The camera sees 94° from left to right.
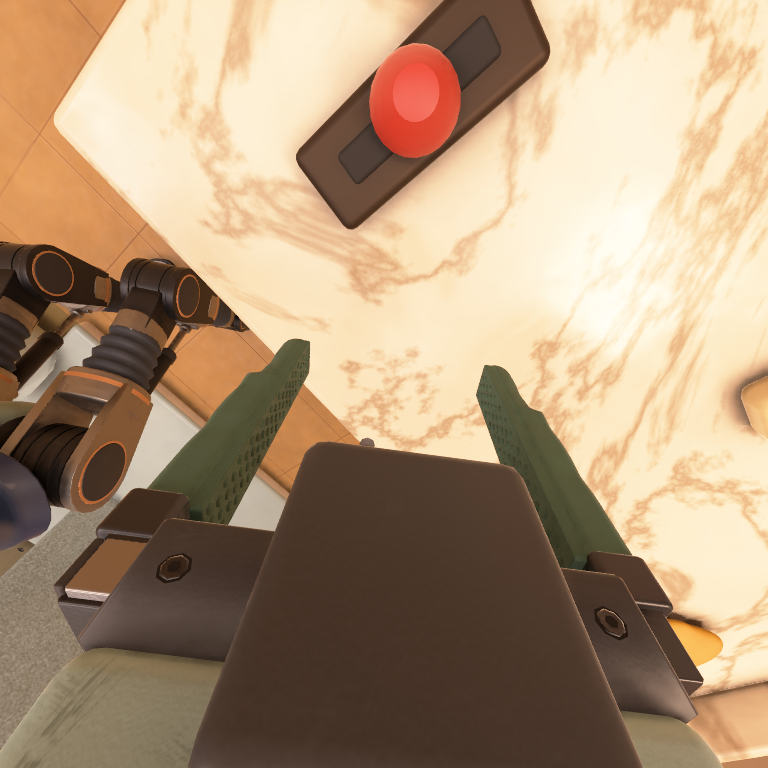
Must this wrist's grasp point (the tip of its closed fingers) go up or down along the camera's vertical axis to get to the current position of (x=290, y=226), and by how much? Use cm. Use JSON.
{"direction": "up", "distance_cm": 9.2}

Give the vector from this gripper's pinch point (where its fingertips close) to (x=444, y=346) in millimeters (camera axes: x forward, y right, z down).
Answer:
(89, 39, -20)

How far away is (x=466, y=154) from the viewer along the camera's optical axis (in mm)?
202

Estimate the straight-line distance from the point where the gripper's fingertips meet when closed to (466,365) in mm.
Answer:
111

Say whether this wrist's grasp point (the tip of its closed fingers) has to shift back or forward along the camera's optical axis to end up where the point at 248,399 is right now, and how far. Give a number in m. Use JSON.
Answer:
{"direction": "back", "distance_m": 0.055}

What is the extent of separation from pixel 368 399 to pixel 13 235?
1.497 m

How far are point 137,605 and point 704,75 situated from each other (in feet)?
0.992

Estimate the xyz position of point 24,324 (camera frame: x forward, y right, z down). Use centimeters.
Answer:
(69.3, -70.3, -11.6)

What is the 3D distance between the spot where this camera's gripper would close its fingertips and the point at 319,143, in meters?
0.127

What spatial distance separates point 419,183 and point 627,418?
23.5 cm

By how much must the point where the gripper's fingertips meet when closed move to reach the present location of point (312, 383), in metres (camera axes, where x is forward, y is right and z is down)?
(0.110, -0.061, 0.007)

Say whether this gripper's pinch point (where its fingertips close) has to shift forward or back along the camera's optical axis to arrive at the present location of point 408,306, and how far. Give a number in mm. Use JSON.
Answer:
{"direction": "forward", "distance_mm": 77}

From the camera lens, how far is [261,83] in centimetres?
19.1

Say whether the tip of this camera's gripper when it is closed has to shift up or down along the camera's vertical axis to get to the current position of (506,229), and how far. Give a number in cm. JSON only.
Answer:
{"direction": "up", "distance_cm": 8.8}

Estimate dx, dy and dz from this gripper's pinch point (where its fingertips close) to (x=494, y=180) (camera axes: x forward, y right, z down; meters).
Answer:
(0.039, 0.059, -0.111)

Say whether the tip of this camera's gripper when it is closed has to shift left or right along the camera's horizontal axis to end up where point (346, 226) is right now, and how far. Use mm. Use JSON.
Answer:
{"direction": "left", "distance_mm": 27}

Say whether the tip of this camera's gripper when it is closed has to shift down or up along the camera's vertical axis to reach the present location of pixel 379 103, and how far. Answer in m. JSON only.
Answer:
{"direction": "up", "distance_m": 0.120}

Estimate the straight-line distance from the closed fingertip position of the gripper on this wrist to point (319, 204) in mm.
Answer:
122

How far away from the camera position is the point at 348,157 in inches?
7.37

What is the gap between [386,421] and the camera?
0.292 m
